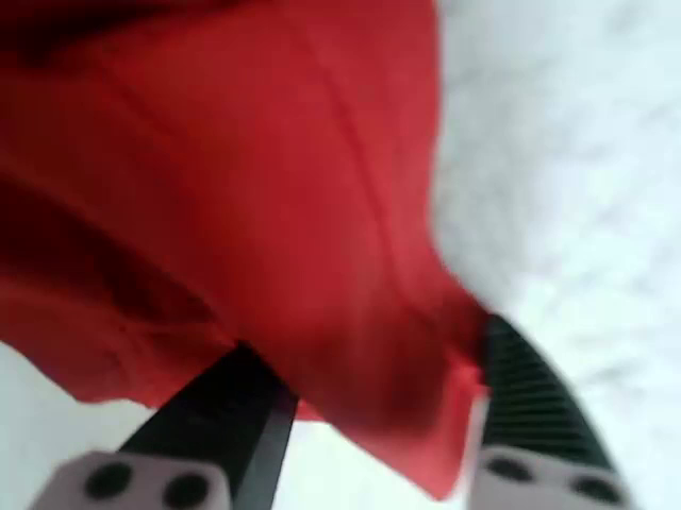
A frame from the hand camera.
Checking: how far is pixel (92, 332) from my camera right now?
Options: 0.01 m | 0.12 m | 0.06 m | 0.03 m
0.12 m
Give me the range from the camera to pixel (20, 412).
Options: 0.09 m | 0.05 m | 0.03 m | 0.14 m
0.14 m
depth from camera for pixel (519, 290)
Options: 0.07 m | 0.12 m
0.12 m
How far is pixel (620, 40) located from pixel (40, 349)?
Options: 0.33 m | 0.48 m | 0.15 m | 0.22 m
0.15 m
